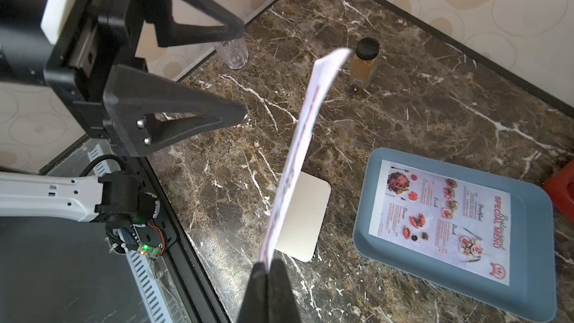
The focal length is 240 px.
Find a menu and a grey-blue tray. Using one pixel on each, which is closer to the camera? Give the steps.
Menu: pixel (446, 217), depth ≈ 42.7 cm
Grey-blue tray: pixel (527, 297), depth ≈ 36.5 cm
Comparison: 36.5 < 42.7
Answer: grey-blue tray
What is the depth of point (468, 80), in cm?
51.3
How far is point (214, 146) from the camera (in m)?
0.584
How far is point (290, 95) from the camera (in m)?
0.592
